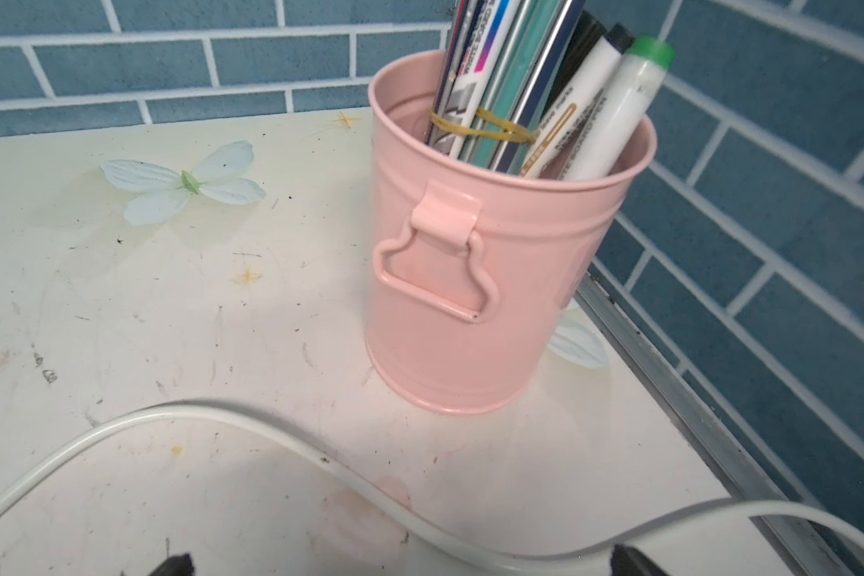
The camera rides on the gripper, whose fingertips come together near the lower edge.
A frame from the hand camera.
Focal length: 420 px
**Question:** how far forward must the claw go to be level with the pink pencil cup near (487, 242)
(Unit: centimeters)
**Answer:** 6.5 centimeters.

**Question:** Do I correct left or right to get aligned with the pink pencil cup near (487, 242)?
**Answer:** Right.

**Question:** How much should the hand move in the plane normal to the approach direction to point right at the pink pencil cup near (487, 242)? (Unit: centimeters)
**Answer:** 2.9 centimeters right; 5.2 centimeters up.

